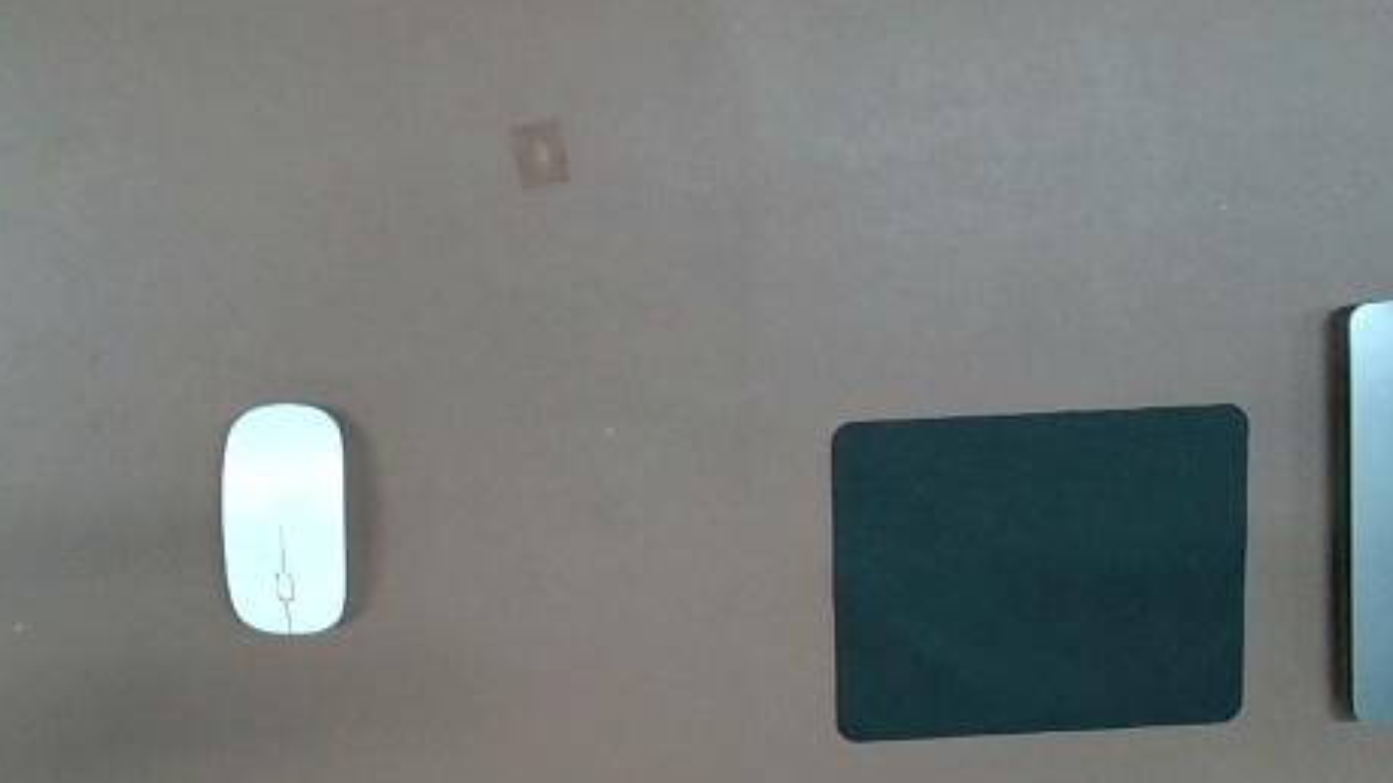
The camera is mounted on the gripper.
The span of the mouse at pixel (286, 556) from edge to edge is 0.058 m.
